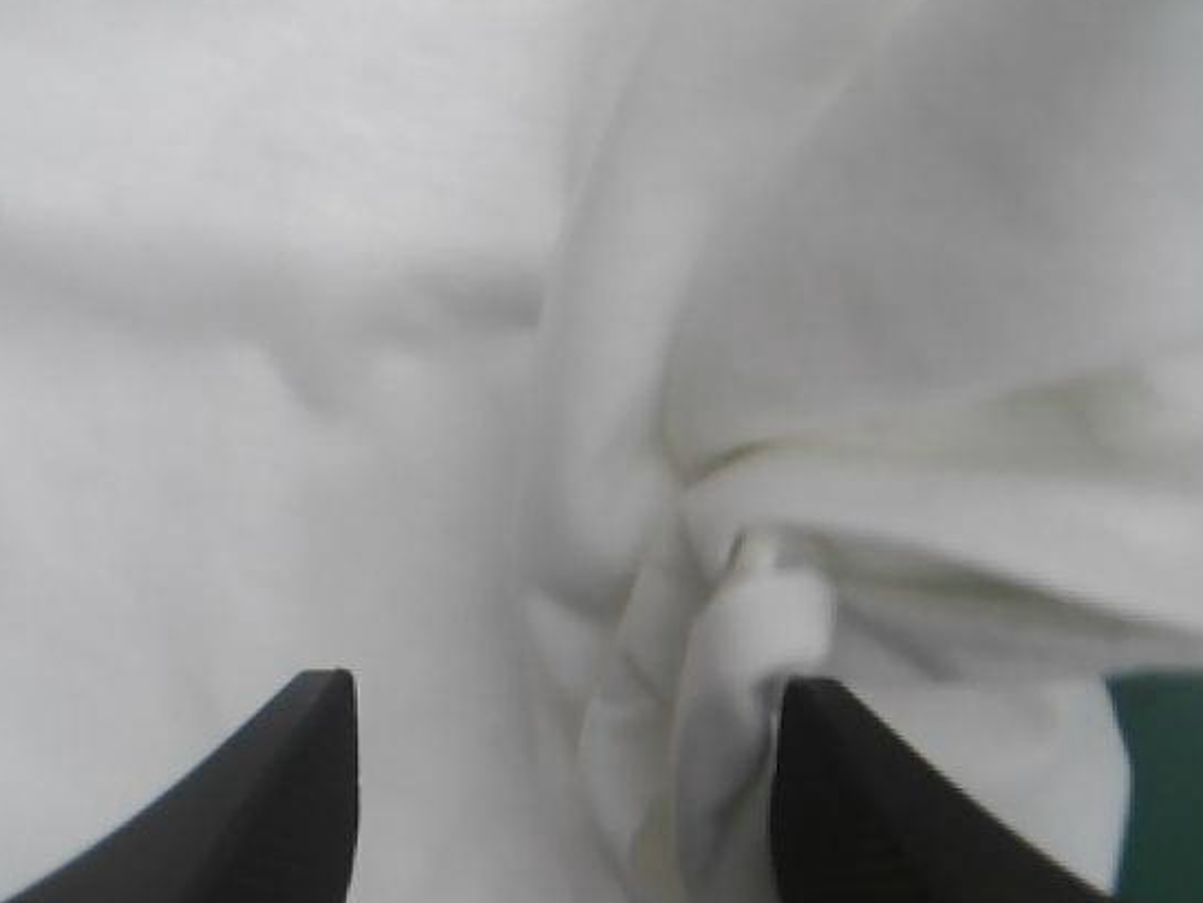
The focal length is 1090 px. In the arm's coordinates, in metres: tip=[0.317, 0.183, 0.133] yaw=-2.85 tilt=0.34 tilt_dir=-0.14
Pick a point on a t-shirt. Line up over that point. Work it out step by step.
T-shirt: pixel (182, 429)
Where the gripper would land: (653, 617)
Gap right in the picture ~ -0.079 m
Gap up in the picture ~ 0.024 m
Picture right, in the arm's axes = (cos(yaw), sin(yaw)) = (cos(-2.85), sin(-2.85)) = (-0.958, -0.287)
Picture up, in the arm's axes = (-sin(yaw), cos(yaw)) = (0.287, -0.958)
Move = gap right * picture right + gap up * picture up = -0.079 * (-0.958, -0.287) + 0.024 * (0.287, -0.958) = (0.083, 0.000) m
Goal = tip + move = (0.317, 0.183) + (0.083, 0.000) = (0.400, 0.183) m
Distance to move = sqrt(0.083**2 + 0.000**2) = 0.083 m
Lined up before the move (within 0.02 m)? 0.083 >= 0.02, so no
